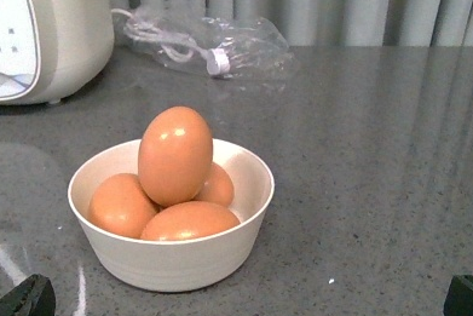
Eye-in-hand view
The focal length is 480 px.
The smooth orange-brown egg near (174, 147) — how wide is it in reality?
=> Maybe 40 mm.
